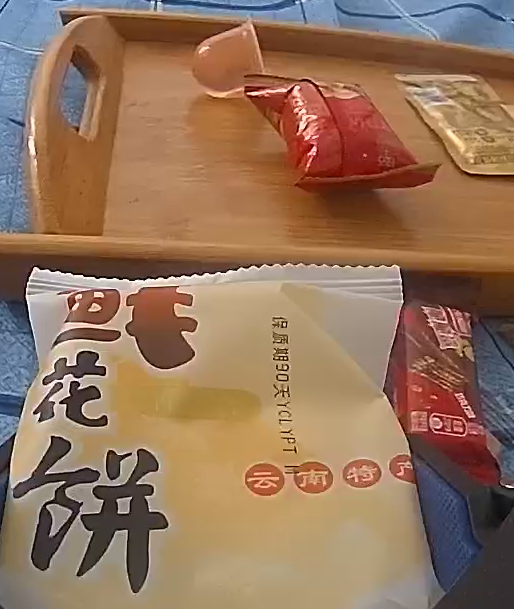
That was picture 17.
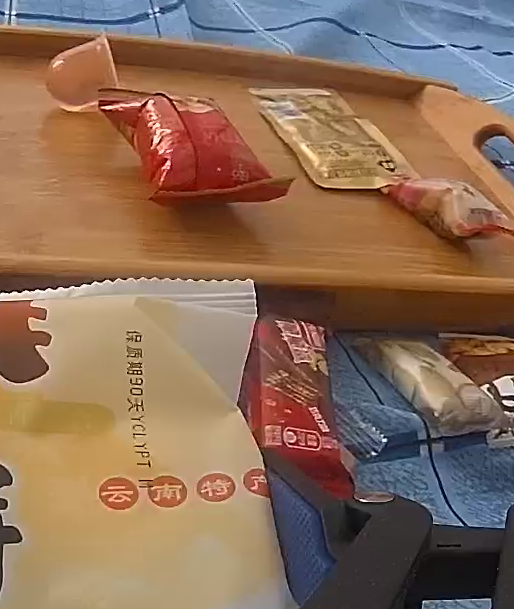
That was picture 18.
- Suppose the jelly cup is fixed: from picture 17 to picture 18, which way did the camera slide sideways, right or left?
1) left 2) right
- 2
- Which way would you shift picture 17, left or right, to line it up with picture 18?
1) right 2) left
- 2
